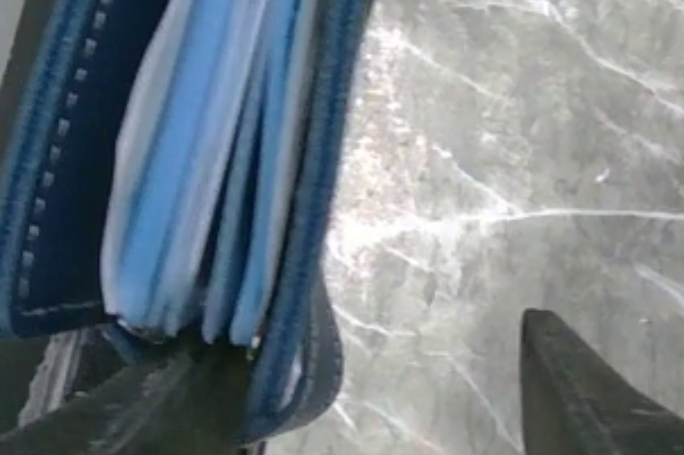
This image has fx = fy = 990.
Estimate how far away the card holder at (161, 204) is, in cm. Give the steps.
True span ≈ 3.2 cm
Edges: (42, 47), (351, 74)
Apparent span = √((351 - 42)² + (74 - 47)²) = 310 px
Depth = focal length × true span / apparent span = 990 × 3.2 / 310 = 10.2 cm
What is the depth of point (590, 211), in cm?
30.1
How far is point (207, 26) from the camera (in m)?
0.101
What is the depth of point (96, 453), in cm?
8.8
